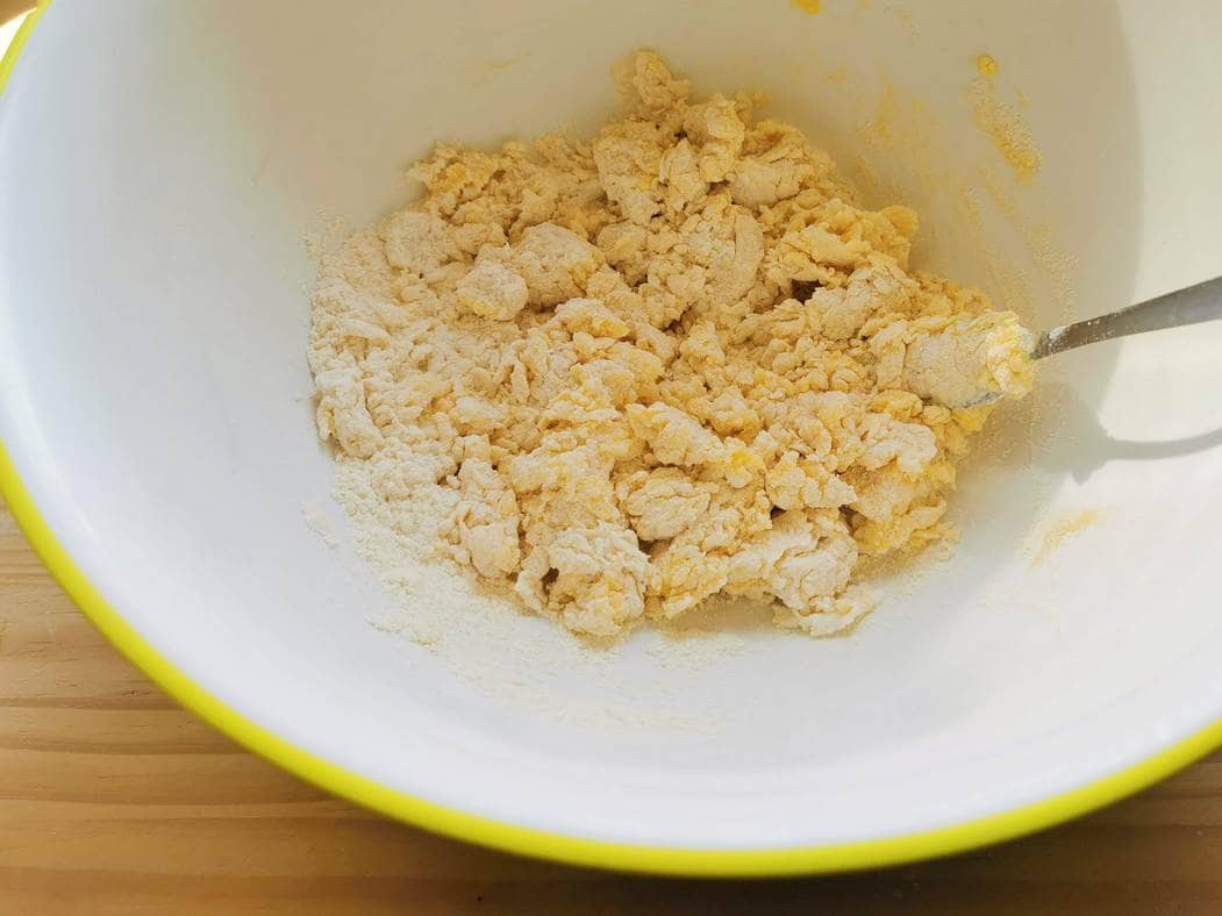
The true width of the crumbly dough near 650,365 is 14 centimeters.
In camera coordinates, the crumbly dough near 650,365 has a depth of 30 centimeters.
